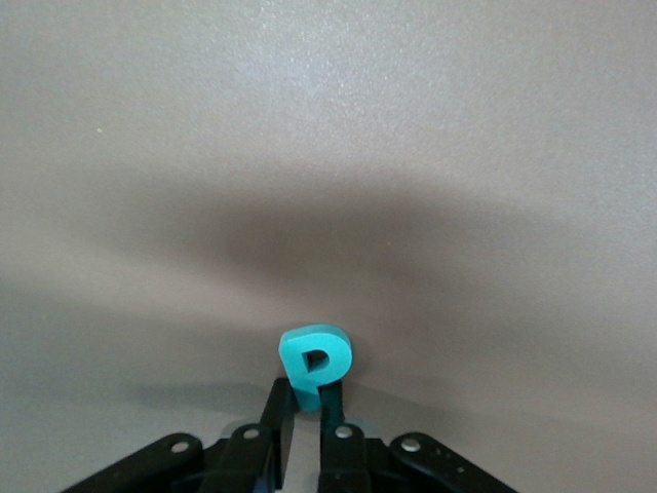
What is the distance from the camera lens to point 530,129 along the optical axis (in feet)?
0.425

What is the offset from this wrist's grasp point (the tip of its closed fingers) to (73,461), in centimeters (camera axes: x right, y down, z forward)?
(-9.8, 2.6, 0.1)

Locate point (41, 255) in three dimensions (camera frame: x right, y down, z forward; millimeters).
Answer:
(-104, 1, 141)

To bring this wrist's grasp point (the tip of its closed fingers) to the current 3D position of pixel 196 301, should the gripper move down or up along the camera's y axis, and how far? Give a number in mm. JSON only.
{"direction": "up", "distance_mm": 44}

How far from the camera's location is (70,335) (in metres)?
0.150

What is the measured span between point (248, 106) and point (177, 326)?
84 millimetres

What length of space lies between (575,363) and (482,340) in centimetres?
3.8

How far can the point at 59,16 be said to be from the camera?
0.397 feet

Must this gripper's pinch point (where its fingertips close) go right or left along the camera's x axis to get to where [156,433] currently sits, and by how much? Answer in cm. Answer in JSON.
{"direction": "left", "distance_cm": 6.1}

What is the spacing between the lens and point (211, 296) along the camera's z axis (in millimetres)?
145

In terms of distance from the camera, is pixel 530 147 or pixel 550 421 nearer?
pixel 530 147

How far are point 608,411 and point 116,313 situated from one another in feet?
0.644

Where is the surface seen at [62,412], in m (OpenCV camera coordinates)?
(-0.109, 0.065, 0.159)

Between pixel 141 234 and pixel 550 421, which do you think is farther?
pixel 550 421

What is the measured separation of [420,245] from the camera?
0.140 meters

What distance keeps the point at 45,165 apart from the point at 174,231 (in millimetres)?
47

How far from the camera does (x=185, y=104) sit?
5.02 inches

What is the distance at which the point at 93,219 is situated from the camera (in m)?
0.138

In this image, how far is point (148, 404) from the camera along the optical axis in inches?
6.21

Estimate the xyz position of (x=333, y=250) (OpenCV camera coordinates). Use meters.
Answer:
(0.001, 0.000, 0.141)

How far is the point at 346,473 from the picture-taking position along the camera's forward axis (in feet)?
0.299

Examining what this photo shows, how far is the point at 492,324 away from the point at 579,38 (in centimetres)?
9.8

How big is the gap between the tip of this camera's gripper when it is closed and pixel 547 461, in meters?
0.104

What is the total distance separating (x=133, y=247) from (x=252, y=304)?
0.046m

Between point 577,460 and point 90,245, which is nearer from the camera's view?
point 90,245
